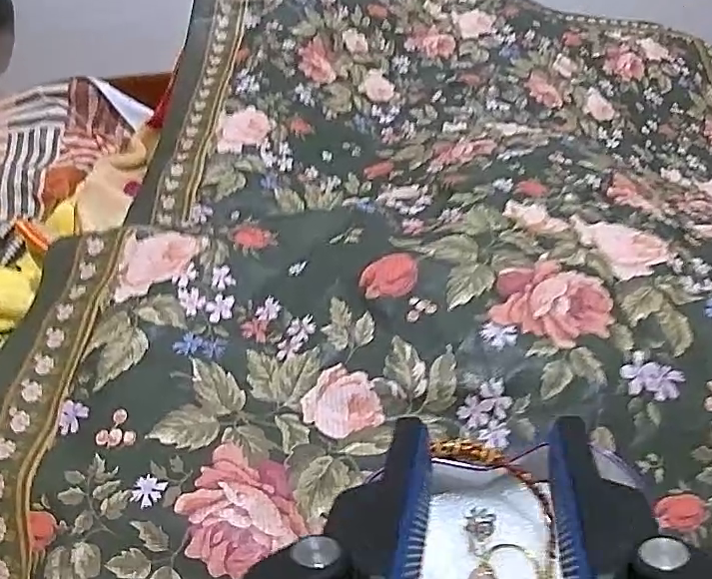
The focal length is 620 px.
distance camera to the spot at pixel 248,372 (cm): 27.0
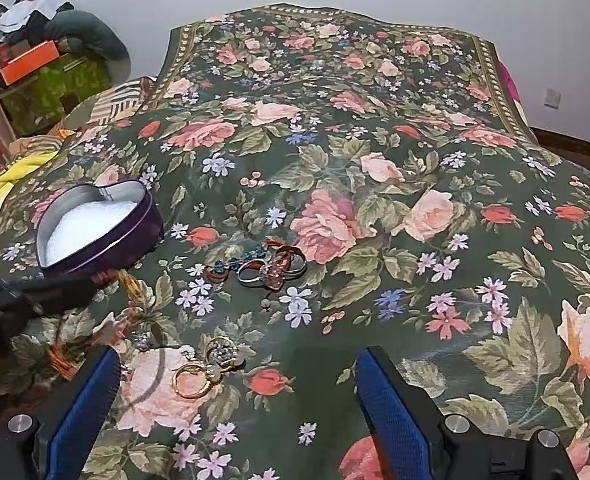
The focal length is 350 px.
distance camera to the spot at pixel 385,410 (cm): 9.0
